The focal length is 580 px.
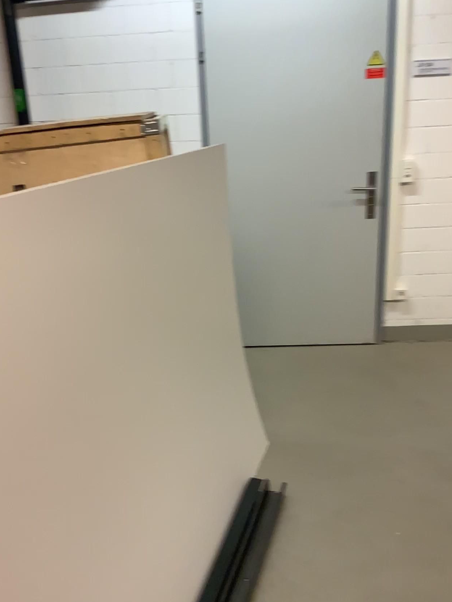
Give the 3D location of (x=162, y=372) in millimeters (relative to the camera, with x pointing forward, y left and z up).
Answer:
(1891, 209, -234)

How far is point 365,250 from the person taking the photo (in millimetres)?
3558

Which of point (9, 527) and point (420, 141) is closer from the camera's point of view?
point (9, 527)

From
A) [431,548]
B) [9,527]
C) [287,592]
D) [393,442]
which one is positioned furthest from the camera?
[393,442]

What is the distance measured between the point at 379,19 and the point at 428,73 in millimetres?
408

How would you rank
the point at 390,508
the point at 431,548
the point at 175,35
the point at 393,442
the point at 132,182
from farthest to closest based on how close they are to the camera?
the point at 175,35 → the point at 393,442 → the point at 390,508 → the point at 431,548 → the point at 132,182

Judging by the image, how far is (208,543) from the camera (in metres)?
2.02

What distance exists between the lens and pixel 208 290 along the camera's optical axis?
2.26 meters

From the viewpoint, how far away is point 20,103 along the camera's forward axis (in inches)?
132

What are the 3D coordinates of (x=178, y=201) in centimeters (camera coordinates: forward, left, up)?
(197, 16, 34)

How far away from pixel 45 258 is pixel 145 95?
2238mm

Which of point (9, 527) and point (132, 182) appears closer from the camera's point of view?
point (9, 527)

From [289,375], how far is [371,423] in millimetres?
663

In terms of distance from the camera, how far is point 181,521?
1901mm

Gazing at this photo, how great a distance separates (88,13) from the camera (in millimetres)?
3183

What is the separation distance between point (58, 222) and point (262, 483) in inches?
58.9

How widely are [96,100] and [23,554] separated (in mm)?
2718

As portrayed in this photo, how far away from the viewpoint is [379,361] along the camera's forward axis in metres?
3.51

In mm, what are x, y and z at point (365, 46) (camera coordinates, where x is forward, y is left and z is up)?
(3180, -778, 1416)

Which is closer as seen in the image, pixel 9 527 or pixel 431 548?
pixel 9 527

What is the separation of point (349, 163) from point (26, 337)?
2570 mm

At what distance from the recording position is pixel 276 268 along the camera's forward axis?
3627 mm

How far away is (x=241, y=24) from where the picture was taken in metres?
3.16
